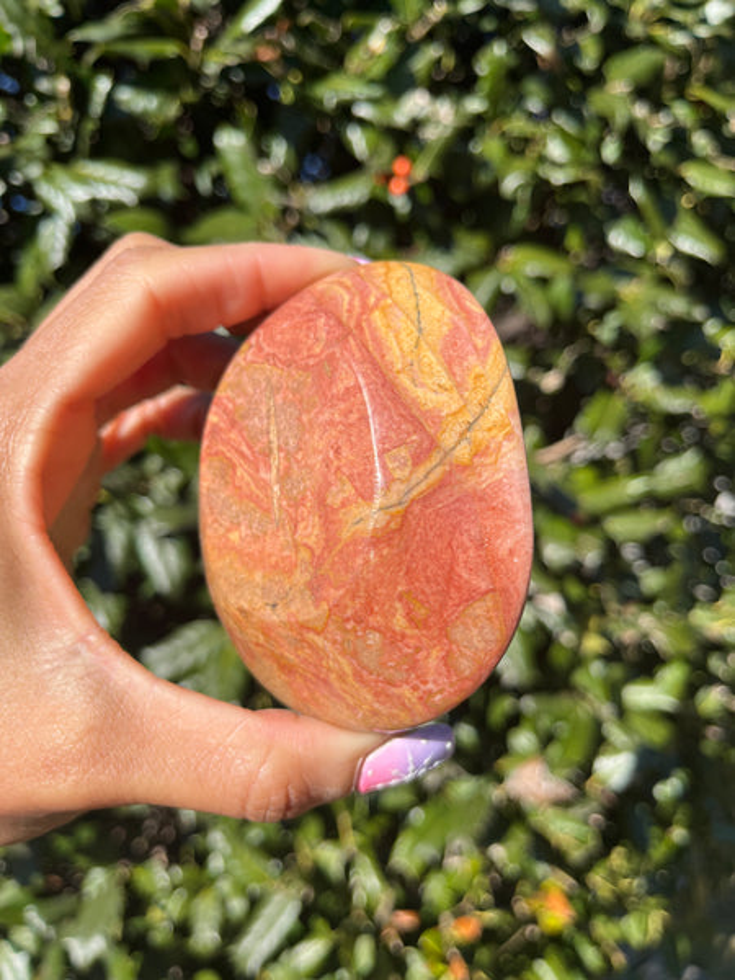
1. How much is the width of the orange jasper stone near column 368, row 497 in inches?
2.3
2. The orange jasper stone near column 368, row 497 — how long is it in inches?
3.3
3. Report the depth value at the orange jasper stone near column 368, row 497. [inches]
7.3
